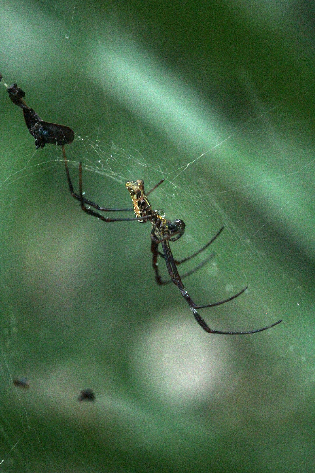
quick q: the spider at [156, 237] under 200 millimetres from the cam? (Y/N)
Y.

Check whether the distance from the camera to the spot at [51, 195] exceeds 110 millimetres. (Y/N)
Y.

Is the spot at [170, 310] in excess of 90 millimetres from the lens? (Y/N)
Y.

